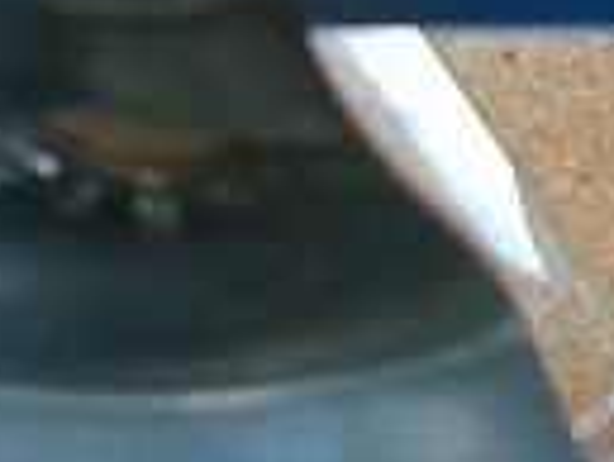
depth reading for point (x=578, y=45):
25.6 centimeters
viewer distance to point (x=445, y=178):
25.3 centimeters
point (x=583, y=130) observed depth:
25.7 centimeters
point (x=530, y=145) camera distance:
25.5 centimeters
